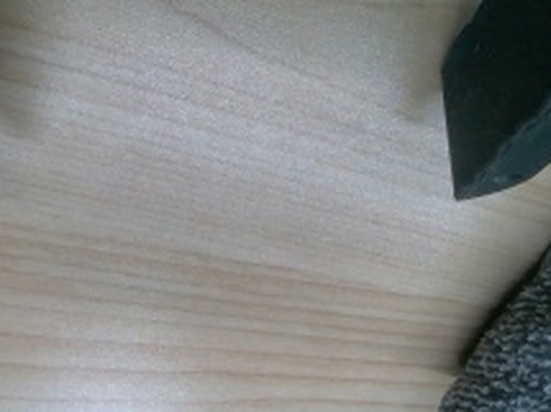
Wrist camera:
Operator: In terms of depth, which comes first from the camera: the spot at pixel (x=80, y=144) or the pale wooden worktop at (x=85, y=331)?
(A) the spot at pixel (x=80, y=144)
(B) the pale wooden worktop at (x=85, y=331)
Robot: A
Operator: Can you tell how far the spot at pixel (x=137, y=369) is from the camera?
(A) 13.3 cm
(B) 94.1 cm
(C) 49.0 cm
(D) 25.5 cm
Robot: A
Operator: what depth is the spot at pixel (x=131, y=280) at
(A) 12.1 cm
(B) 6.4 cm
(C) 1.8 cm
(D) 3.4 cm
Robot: A
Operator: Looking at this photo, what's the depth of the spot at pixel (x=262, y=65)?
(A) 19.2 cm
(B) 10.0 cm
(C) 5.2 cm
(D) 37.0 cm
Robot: B
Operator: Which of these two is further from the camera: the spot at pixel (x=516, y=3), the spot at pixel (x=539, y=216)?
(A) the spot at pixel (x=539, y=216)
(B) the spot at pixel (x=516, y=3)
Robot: A
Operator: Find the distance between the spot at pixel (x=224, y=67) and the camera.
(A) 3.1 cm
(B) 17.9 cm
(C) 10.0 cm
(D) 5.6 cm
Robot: C
